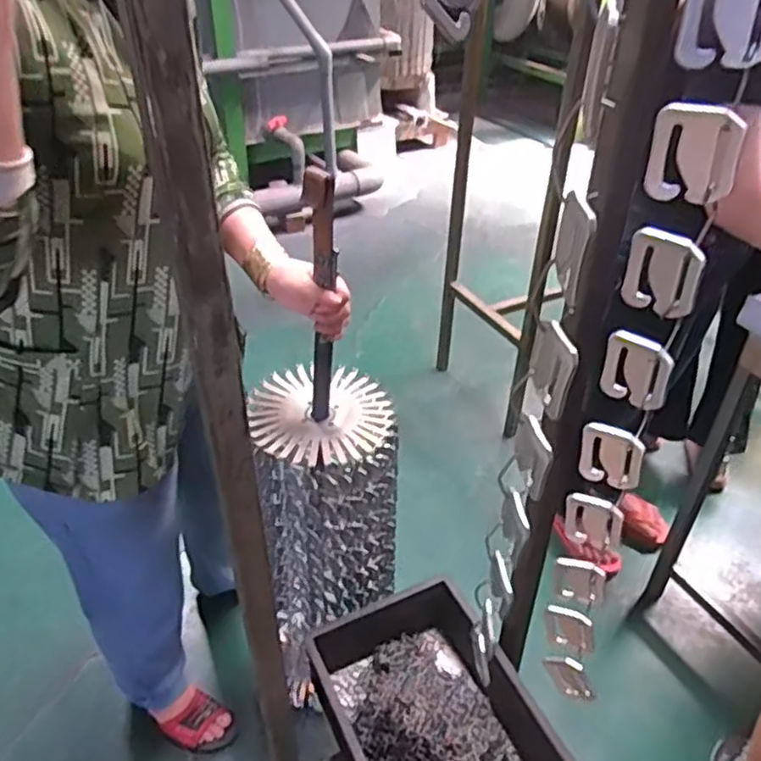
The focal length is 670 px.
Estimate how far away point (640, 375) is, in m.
0.348
